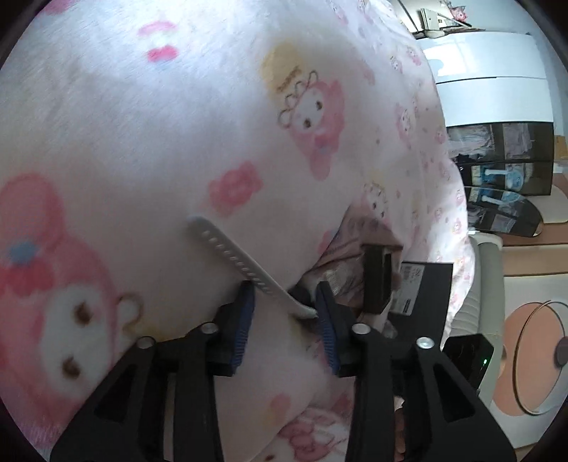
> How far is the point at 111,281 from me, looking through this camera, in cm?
I'd say 5.7 centimeters.
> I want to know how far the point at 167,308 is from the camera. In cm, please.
7.7 centimeters or so.
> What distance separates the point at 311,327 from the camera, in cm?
Depth: 14.5 centimeters.
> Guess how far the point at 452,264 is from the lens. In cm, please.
Roughly 28.4 centimeters.
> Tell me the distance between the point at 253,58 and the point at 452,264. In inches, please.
Around 15.3 inches.
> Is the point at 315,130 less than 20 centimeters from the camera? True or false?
true
